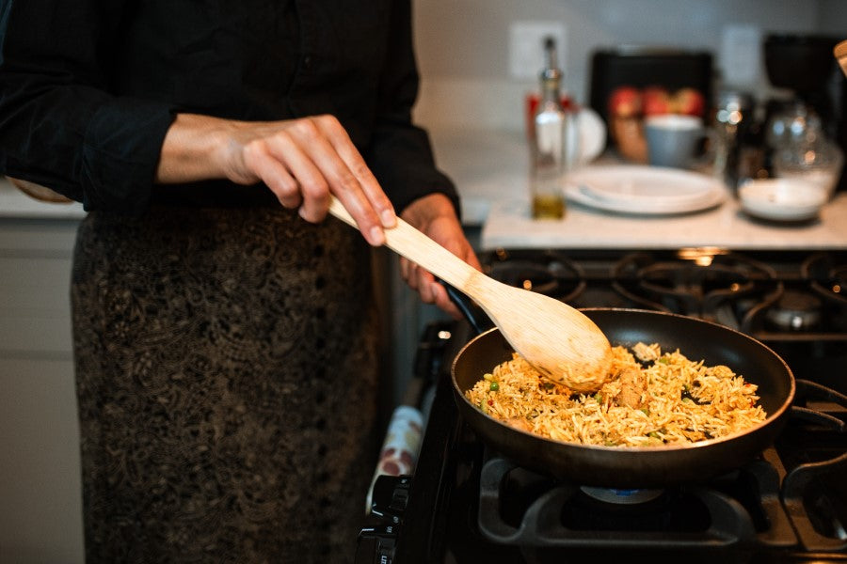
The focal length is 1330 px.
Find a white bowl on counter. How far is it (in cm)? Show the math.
Position in the image: (782, 198)
Opposite edges: (739, 197), (826, 200)
Span in pixels = sqrt((826 - 739)^2 + (200 - 197)^2) = 87 px
Physical span ≈ 11.9 cm
Depth = focal length * physical span / span in pixels = 1330 * 11.9 / 87 = 181.9 cm
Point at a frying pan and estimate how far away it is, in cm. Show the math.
Position in the image: (638, 458)
Opposite edges: (463, 415), (793, 393)
Span in pixels = sqrt((793 - 463)^2 + (415 - 393)^2) = 331 px
Physical span ≈ 28.7 cm
Depth = focal length * physical span / span in pixels = 1330 * 28.7 / 331 = 115.3 cm
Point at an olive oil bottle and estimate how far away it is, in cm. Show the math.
Position in the image: (549, 143)
Opposite edges: (547, 218), (551, 38)
Span in pixels = sqrt((551 - 547)^2 + (218 - 38)^2) = 180 px
Physical span ≈ 25.0 cm
Depth = focal length * physical span / span in pixels = 1330 * 25.0 / 180 = 184.7 cm
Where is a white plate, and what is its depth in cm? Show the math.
Position in the image: (645, 189)
Opposite edges: (567, 185), (726, 193)
Span in pixels = sqrt((726 - 567)^2 + (193 - 185)^2) = 159 px
Physical span ≈ 23.0 cm
Depth = focal length * physical span / span in pixels = 1330 * 23.0 / 159 = 192.4 cm
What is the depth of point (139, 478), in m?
1.58
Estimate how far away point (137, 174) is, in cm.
131.5
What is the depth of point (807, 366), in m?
1.39
